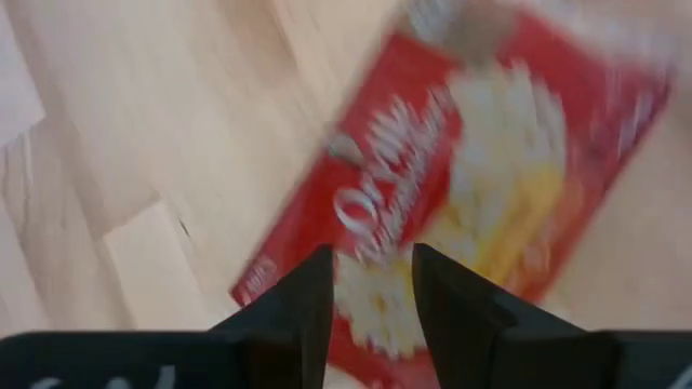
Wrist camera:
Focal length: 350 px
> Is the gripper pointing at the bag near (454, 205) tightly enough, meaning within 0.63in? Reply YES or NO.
NO
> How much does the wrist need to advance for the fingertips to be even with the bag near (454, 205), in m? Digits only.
0.025
